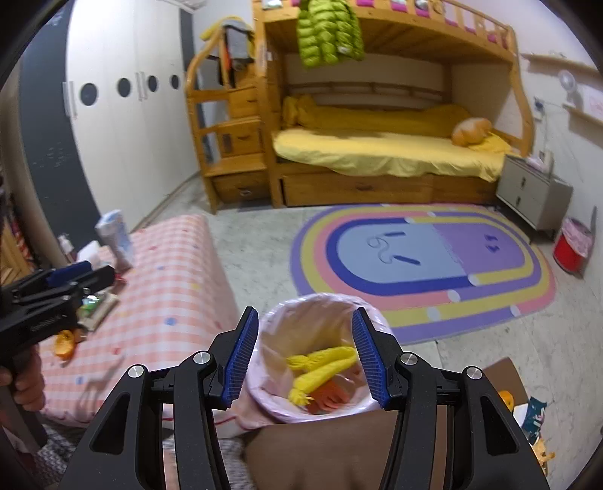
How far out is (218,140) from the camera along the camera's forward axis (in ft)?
4.785

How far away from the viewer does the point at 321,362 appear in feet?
1.522

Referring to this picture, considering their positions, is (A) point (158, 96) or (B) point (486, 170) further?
(A) point (158, 96)

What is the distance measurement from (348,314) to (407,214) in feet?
3.209

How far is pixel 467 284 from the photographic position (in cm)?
78.2

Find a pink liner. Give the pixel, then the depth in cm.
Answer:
(301, 313), 47.7 cm

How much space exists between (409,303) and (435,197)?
2.894 feet

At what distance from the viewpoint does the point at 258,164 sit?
1.328 metres

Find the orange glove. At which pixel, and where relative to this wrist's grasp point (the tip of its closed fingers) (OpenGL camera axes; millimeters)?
(325, 395), offset (45, -265, -309)

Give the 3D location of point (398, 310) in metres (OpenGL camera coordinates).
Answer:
(0.325, -0.187, -0.740)

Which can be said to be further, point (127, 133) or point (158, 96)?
point (158, 96)

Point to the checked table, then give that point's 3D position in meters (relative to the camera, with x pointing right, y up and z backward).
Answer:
(176, 294), at (-0.193, -0.057, -0.310)

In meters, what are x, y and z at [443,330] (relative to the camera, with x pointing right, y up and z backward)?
(0.463, -0.248, -0.648)

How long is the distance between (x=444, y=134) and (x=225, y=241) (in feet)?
7.151

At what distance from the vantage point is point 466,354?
1.842 feet

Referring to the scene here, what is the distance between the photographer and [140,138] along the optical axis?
1.280m

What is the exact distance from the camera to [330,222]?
4.033ft

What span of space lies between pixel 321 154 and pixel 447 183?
2.666 feet

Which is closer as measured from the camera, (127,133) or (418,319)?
(418,319)

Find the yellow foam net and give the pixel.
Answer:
(323, 363)

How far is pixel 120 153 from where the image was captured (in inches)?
43.80
